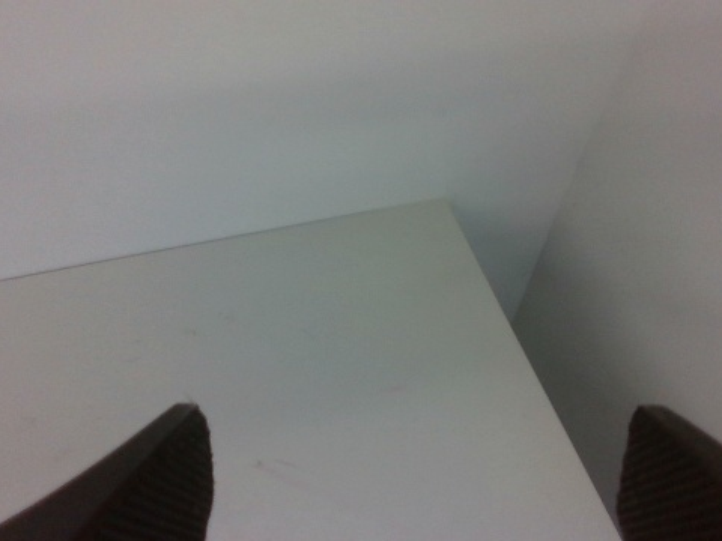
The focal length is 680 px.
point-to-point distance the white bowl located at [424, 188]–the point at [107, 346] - not in this picture
